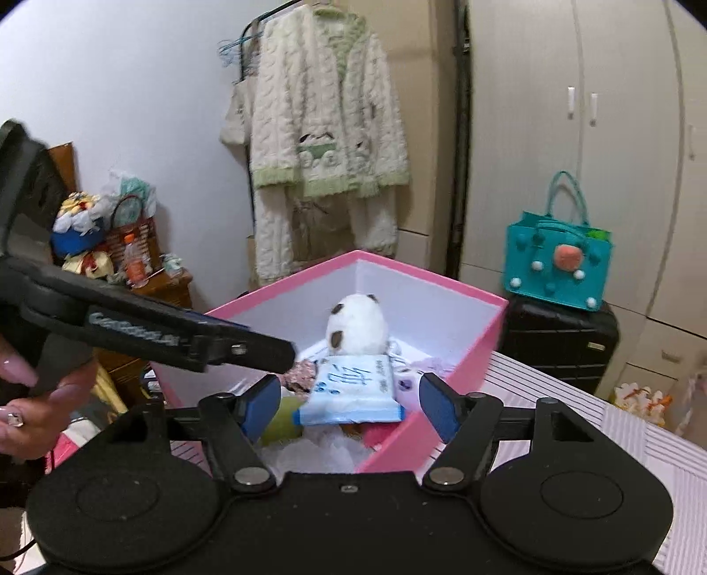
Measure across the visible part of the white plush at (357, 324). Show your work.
Physical span ≈ 6.9 cm
Endpoints: (327, 324), (387, 324)
Span in the image = 387 - 327 = 60 px
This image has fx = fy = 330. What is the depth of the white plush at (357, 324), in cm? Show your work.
Depth = focal length · physical span / span in the image = 330 · 6.9 / 60 = 38.0 cm
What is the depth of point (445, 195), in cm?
121.1
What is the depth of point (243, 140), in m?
1.207
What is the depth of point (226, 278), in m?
1.557
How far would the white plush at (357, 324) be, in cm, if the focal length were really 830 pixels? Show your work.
Depth = focal length · physical span / span in the image = 830 · 6.9 / 60 = 95.5 cm
